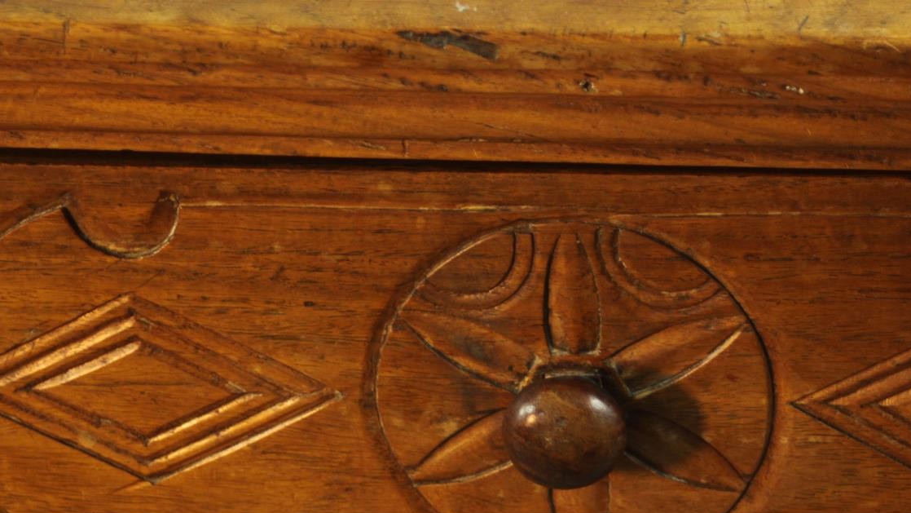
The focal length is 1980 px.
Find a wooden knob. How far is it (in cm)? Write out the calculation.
Pixel: (565, 431)
Endpoints: (503, 428), (627, 435)
Span in pixels = √((627 - 503)² + (435 - 428)²) = 124 px
Real span ≈ 3.1 cm
Depth = focal length · real span / span in pixels = 1980 · 3.1 / 124 = 49.5 cm
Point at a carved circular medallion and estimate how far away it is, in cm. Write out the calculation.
Pixel: (555, 339)
Endpoints: (379, 354), (767, 426)
Span in pixels = √((767 - 379)² + (426 - 354)²) = 395 px
Real span ≈ 10.6 cm
Depth = focal length · real span / span in pixels = 1980 · 10.6 / 395 = 53.1 cm
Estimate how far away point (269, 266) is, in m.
0.529
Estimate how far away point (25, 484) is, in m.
0.557
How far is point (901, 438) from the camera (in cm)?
53.2
